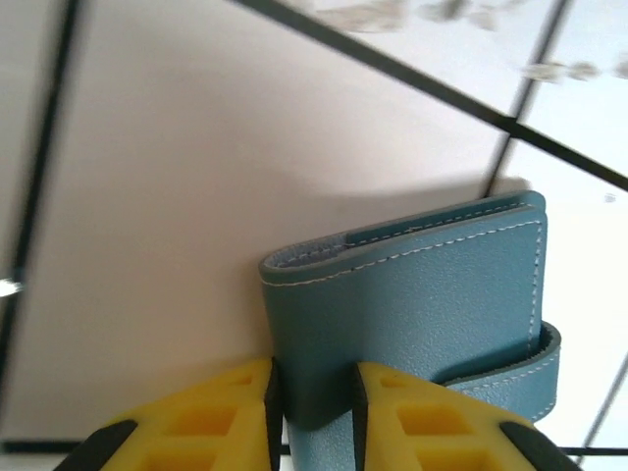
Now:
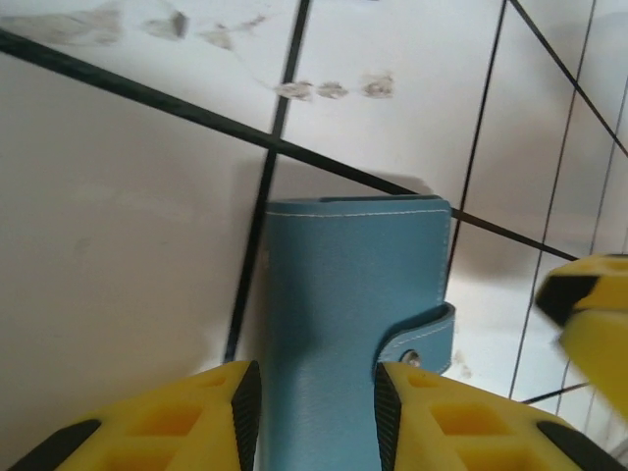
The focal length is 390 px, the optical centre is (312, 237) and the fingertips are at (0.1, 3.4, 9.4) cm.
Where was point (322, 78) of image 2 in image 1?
[575, 57]
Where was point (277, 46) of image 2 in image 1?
[535, 25]
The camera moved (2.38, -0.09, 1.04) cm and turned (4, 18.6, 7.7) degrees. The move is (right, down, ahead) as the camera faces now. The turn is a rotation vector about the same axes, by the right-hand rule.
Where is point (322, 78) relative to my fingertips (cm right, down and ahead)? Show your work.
In image 1: (575, 57)
Lens distortion: small
With the camera's turn undone = (575, 57) rotated by (-4, -18.6, -7.7) degrees = (396, 90)
Disparity in x = 396 − 322 = 74 px
Pixels from centre = 396 − 312 = 84 px
Depth = (focal length × move right − pixels from centre × move ahead) ÷ disparity = (390 × 2.38 − 84 × 1.04) ÷ 74 = (928.2 − 87.36) ÷ 74 = 840.84 ÷ 74 = 11.4 cm
Right of the camera = (x − centre x) × depth ÷ focal length = (322 − 312) × 11.4 ÷ 390 = 0.3 cm
Down from the camera = (y − centre y) × depth ÷ focal length = (78 − 237) × 11.4 ÷ 390 = -4.6 cm
Offset = (right, down, depth) − fingertips = (0.3, -4.6, 11.4) − (0.1, 3.4, 9.4) = (0.2, -8.0, 2.0) cm
Is that point where the fingertips would close? no
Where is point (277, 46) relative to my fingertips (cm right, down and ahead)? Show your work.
In image 1: (535, 25)
Lens distortion: small
With the camera's turn undone = (535, 25) rotated by (-4, -18.6, -7.7) degrees = (361, 63)
Disparity in x = 361 − 277 = 84 px
Pixels from centre = 361 − 312 = 49 px
Depth = (focal length × move right − pixels from centre × move ahead) ÷ disparity = (390 × 2.38 − 49 × 1.04) ÷ 84 = (928.2 − 50.96) ÷ 84 = 877.24 ÷ 84 = 10.4 cm
Right of the camera = (x − centre x) × depth ÷ focal length = (277 − 312) × 10.4 ÷ 390 = -0.9 cm
Down from the camera = (y − centre y) × depth ÷ focal length = (46 − 237) × 10.4 ÷ 390 = -5.1 cm
Offset = (right, down, depth) − fingertips = (-0.9, -5.1, 10.4) − (0.1, 3.4, 9.4) = (-1.0, -8.5, 1.0) cm
Is that point where the fingertips would close? no
